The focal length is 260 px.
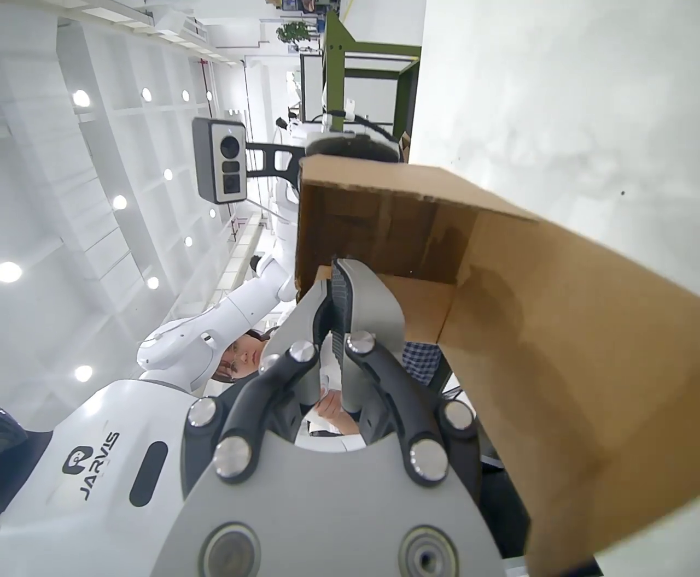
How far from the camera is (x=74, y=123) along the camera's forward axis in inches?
116.54

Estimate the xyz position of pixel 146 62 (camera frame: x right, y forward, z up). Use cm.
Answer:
(-315.2, 381.4, 333.9)

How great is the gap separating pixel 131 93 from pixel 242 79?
237.4 cm

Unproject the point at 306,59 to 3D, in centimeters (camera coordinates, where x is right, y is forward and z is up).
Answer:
(-19.7, 127.6, 108.0)

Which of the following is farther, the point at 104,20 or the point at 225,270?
the point at 225,270

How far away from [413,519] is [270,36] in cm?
645.7

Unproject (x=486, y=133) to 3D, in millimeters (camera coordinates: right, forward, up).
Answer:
(182, 326, 179)

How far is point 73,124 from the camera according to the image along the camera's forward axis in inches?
116.13

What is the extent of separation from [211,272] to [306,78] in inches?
202.42

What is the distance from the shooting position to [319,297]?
0.111m

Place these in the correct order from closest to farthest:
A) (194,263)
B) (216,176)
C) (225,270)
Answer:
(216,176) < (194,263) < (225,270)

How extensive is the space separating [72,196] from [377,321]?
448.3cm

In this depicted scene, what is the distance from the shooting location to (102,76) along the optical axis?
314.0 cm

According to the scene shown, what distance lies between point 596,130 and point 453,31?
0.308 metres

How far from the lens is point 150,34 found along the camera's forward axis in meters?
3.768

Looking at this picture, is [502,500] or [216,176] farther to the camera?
[502,500]

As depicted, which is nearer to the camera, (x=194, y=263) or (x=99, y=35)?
(x=99, y=35)

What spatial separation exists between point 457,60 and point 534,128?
207 mm

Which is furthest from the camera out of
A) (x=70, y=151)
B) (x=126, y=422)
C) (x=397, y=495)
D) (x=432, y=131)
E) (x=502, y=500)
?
(x=70, y=151)

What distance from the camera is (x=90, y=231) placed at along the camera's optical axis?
3.155 meters

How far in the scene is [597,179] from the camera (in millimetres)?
199

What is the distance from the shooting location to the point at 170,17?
344.5cm

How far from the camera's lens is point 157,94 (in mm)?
4098
